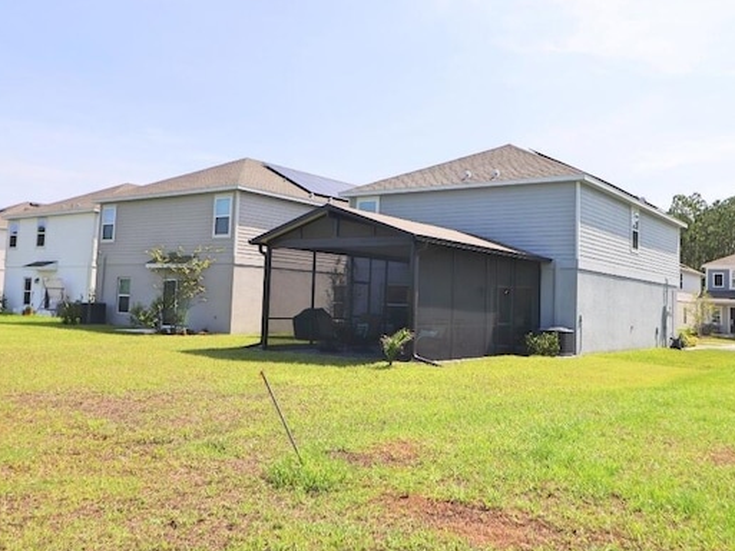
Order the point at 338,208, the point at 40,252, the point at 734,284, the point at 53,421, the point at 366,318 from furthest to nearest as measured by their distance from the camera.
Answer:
the point at 734,284
the point at 40,252
the point at 366,318
the point at 338,208
the point at 53,421

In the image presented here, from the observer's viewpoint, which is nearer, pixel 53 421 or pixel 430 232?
pixel 53 421

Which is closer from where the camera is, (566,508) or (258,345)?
(566,508)

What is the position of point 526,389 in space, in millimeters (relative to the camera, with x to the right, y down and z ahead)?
(2571, 1850, 9879)

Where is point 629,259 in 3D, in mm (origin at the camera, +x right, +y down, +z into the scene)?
(9209, -556, 21424)

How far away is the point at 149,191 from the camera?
24.8 m

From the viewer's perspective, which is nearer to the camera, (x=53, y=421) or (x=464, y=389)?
(x=53, y=421)

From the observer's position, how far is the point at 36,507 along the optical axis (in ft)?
13.5

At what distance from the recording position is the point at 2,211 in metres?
41.5

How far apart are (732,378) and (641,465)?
8.82m

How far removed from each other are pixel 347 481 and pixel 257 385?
5.01m

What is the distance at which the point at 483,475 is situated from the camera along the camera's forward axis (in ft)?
16.0

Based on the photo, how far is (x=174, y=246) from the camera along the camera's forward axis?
2379 cm

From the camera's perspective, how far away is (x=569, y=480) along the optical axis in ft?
15.6

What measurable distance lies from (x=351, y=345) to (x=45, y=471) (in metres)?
12.6

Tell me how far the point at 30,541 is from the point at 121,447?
2215 mm

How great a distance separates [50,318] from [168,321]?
1098cm

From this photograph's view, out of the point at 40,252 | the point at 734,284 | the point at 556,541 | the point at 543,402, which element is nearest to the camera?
the point at 556,541

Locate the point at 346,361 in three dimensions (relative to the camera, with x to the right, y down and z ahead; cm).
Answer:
(-47, 190, 1358)

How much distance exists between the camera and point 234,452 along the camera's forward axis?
18.2 feet

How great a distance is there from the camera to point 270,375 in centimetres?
1072

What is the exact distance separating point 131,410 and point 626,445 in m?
5.59

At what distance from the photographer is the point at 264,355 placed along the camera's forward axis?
14.3 meters
